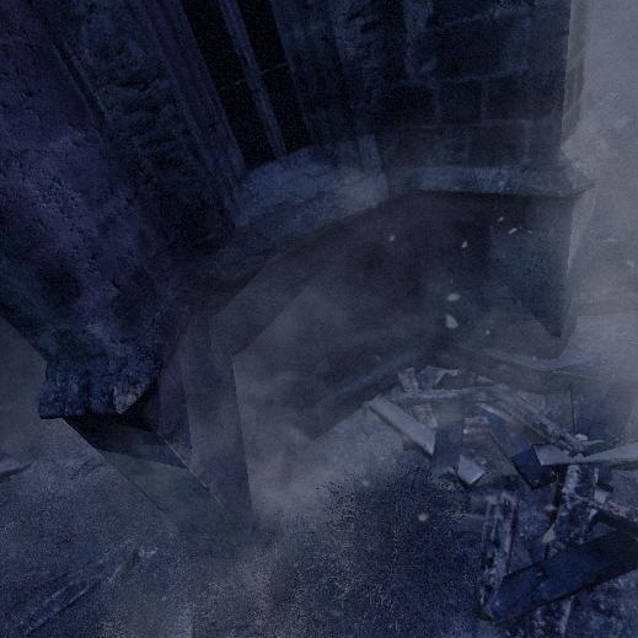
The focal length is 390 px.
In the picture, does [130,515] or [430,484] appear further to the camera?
[130,515]

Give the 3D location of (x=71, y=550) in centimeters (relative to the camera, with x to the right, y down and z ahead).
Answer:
(-257, 239, 415)

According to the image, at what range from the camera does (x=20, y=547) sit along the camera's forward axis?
4.18 m

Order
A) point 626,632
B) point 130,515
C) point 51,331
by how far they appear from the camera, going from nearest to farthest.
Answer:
point 51,331
point 626,632
point 130,515

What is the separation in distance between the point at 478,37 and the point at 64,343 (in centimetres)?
332

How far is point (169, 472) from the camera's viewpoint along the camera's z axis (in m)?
2.92

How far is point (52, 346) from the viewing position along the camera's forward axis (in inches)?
92.5

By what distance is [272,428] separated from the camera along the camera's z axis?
4308 mm

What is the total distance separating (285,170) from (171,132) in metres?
1.10

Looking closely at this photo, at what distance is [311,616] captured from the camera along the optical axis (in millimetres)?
3135

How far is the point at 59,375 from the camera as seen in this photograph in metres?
2.43

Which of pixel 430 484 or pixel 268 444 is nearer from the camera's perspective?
pixel 430 484

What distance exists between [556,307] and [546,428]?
44.5 inches

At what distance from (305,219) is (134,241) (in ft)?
4.47

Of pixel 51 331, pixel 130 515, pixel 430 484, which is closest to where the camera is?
pixel 51 331

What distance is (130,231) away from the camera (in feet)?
8.61

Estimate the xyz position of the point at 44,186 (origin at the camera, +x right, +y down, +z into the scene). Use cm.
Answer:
(-146, -71, 205)

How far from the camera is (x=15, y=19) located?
198 centimetres

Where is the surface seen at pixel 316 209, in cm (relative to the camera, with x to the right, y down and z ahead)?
(-2, -95, 336)

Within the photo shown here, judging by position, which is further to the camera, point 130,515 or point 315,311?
point 130,515

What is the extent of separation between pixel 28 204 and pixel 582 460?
4358 millimetres

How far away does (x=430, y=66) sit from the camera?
2929mm

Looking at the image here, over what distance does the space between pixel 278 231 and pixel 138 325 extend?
4.38 ft
